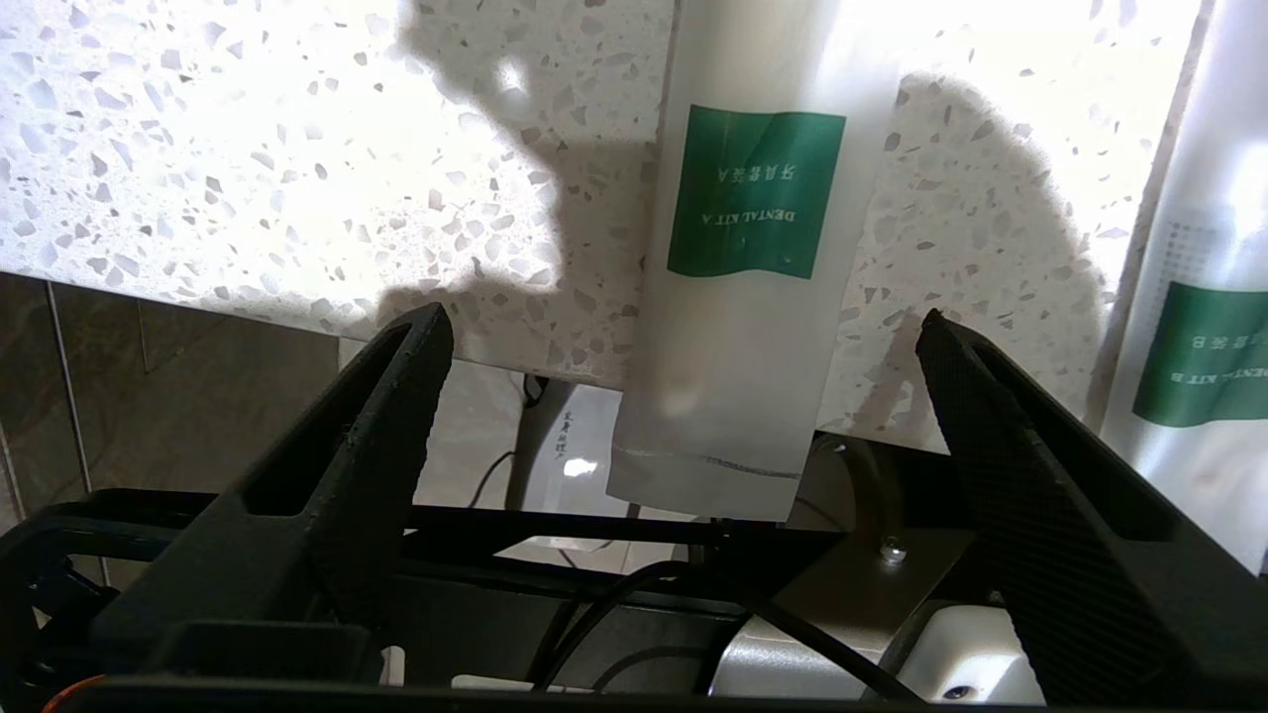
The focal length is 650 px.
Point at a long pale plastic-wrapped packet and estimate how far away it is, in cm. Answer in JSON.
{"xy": [786, 70], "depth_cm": 11.0}
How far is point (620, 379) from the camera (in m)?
0.14
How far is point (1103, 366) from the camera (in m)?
0.14
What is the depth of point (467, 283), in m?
0.13
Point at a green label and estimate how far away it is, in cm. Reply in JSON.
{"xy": [759, 159], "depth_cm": 11.1}
